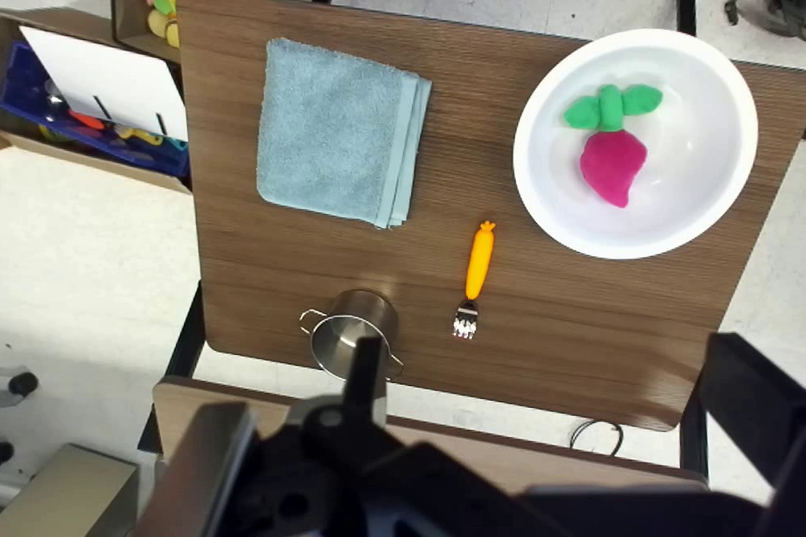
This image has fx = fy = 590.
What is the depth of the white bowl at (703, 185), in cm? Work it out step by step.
Real size: about 20.5 cm
Opposite edges: (556, 65), (714, 223)
Size in the image = sqrt((714 - 556)^2 + (223 - 65)^2) = 223 px
Depth = focal length * real size / size in the image = 590 * 20.5 / 223 = 54.2 cm
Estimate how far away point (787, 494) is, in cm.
8.6
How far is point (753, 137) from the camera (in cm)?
50.9
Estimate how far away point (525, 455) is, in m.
0.649
